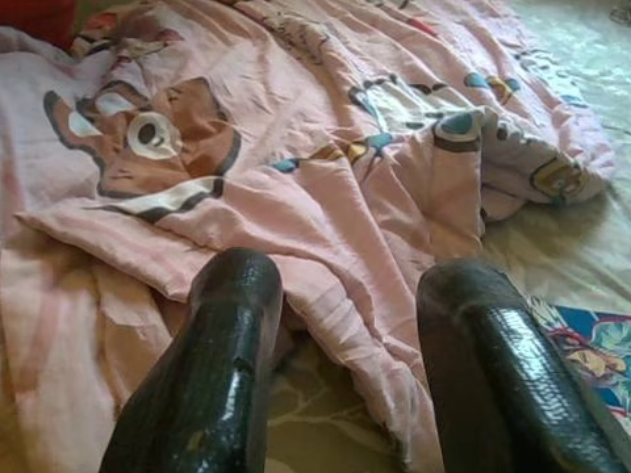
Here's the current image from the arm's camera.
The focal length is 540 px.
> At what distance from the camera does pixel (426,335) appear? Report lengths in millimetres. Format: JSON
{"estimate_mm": 99}
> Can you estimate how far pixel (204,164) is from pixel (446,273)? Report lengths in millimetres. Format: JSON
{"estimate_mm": 424}
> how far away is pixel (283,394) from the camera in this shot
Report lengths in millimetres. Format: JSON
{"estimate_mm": 341}
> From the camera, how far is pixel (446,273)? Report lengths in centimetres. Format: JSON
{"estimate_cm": 9.4}
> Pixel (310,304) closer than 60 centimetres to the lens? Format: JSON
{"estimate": true}
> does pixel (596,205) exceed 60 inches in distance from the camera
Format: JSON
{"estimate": false}
